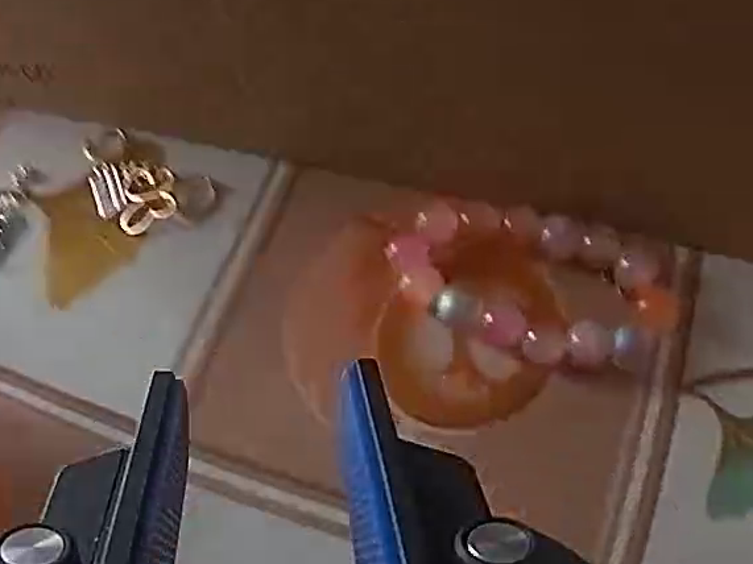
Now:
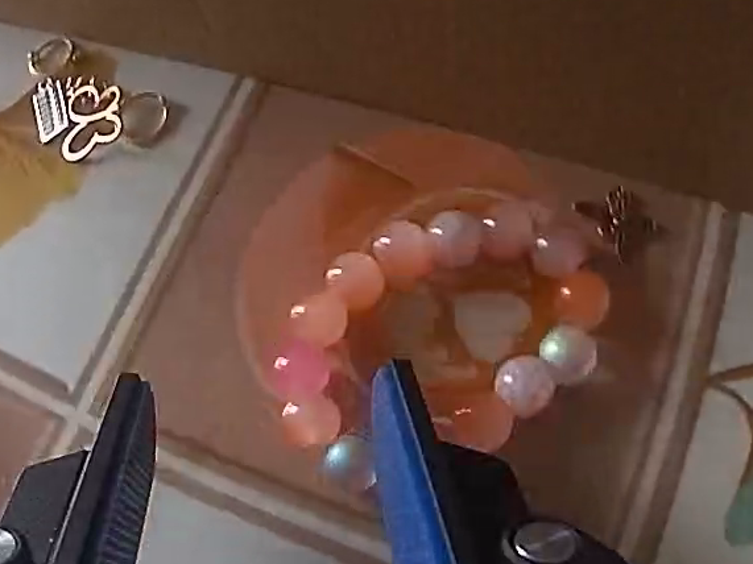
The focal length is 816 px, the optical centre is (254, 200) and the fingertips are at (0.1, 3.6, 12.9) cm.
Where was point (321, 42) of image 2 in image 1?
[347, 131]
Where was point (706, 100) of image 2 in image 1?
[658, 159]
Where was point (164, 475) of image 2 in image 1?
[224, 488]
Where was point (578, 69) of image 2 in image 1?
[554, 140]
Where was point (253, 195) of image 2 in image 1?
[293, 257]
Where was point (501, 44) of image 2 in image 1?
[491, 124]
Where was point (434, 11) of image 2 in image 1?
[436, 100]
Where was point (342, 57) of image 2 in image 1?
[364, 140]
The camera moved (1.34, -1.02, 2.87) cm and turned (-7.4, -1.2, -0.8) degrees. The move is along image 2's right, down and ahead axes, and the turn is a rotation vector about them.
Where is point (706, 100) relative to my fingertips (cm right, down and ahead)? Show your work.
Match in image 1: (658, 159)
Lens distortion: too large to triangulate
Depth ≈ 11.2 cm
Right of the camera ≈ 7.0 cm
Down from the camera ≈ -1.6 cm
Offset = (right, down, depth) − fingertips = (7.0, -1.6, 11.2) − (0.1, 3.6, 12.9) = (6.9, -5.2, -1.7) cm
Between the fingers? no
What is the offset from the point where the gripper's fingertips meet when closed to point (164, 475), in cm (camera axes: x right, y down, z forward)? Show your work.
Match in image 1: (224, 488)
Lens distortion: small
Without the rotation = (224, 488) rotated by (7.4, 1.2, 0.8) degrees = (239, 374)
Parallax in y = 374 − 475 = -101 px
Pixels from centre = 374 − 200 = 174 px
Depth = (focal length × move down − pixels from centre × move ahead) ÷ parallax = (816 × (-1.02) − 174 × 2.87) ÷ (-101) = (-832.32 − 499.38) ÷ (-101) = -1331.7 ÷ (-101) = 13.2 cm
Right of the camera ≈ -1.5 cm
Down from the camera ≈ 4.7 cm
Offset = (right, down, depth) − fingertips = (-1.5, 4.7, 13.2) − (0.1, 3.6, 12.9) = (-1.6, 1.1, 0.3) cm
Between the fingers? maybe
